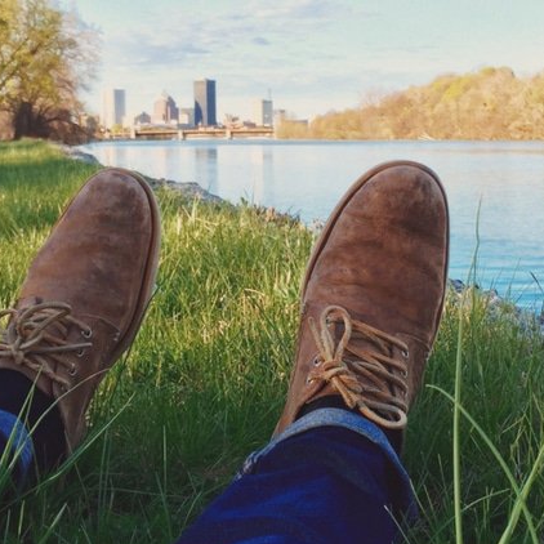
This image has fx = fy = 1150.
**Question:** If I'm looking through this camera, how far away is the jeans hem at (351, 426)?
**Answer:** Close to 4.0 feet.

